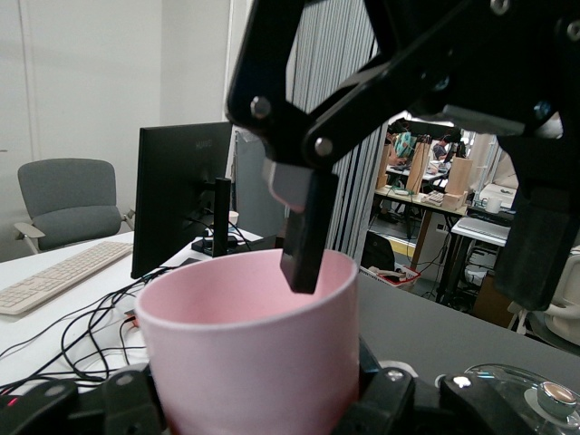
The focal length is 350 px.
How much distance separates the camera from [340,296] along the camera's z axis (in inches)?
3.64

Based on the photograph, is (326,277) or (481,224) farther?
(481,224)

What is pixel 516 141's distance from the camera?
0.138 meters

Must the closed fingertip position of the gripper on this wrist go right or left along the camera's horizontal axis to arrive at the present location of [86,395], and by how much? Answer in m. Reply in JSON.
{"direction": "left", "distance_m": 0.055}

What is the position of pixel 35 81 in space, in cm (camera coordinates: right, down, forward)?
(-138.6, -75.6, 187.6)

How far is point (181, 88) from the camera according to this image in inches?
93.97

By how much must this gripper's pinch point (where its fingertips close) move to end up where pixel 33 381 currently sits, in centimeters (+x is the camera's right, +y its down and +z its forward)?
(-46.2, 23.0, 47.0)

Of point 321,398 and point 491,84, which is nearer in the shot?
point 321,398

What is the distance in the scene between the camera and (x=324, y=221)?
11.0 cm

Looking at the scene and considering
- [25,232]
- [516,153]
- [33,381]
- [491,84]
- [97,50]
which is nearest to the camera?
[491,84]

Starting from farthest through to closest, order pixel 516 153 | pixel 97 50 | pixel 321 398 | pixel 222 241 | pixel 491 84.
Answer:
pixel 97 50 → pixel 222 241 → pixel 516 153 → pixel 491 84 → pixel 321 398

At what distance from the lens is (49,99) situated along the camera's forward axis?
1949 mm

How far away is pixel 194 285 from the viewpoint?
128 mm

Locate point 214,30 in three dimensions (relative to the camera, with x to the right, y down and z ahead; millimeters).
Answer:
(-484, -1175, 2145)

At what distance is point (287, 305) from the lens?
0.138 m

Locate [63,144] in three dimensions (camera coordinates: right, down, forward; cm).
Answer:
(-136.4, -45.7, 207.2)

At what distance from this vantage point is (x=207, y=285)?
5.19 inches

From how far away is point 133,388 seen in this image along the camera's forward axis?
0.353ft

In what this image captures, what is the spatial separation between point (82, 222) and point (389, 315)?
159.8 cm

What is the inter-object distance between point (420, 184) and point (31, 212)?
8.159 feet

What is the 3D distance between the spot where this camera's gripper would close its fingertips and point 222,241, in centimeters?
83.7

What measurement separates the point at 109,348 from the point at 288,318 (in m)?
0.803

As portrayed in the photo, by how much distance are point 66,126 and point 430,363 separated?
2259 mm

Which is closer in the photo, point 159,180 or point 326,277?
point 326,277

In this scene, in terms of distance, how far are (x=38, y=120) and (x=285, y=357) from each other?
2403mm

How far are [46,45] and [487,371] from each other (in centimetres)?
241.6

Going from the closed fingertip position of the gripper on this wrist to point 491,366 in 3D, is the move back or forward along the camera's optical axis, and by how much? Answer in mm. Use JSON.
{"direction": "forward", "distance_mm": 452}
